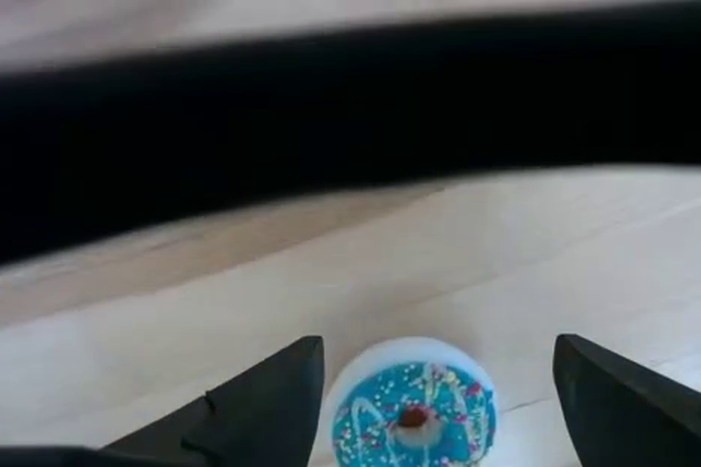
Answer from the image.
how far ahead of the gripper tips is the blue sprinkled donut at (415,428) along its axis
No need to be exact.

1 centimeter ahead.

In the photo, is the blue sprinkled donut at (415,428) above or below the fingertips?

In the photo, the blue sprinkled donut at (415,428) is below the fingertips.

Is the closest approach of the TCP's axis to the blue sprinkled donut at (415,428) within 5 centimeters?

yes

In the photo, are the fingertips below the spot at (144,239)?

Yes.

